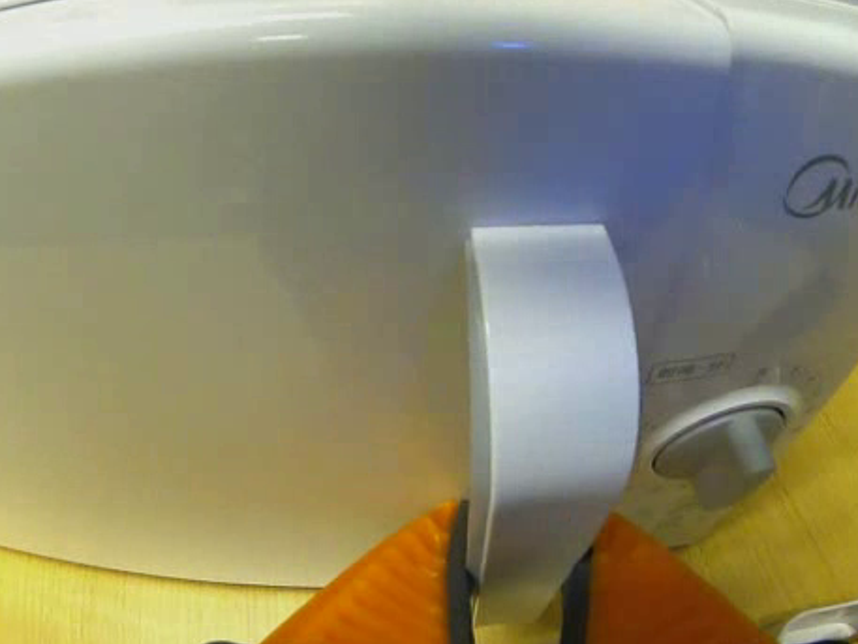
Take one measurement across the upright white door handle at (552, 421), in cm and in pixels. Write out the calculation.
True size ≈ 2.1 cm
Opposite edges: (472, 421), (639, 423)
Size in pixels = √((639 − 472)² + (423 − 421)²) = 167 px
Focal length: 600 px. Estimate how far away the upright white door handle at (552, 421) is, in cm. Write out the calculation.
Distance from the camera = focal length × true size ÷ size in pixels = 600 × 2.1 ÷ 167 = 7.5 cm
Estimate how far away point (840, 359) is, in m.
0.121
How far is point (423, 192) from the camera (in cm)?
7.9
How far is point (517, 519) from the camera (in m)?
0.078
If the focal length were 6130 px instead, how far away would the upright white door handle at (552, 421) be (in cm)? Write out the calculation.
Distance from the camera = focal length × true size ÷ size in pixels = 6130 × 2.1 ÷ 167 = 77.1 cm
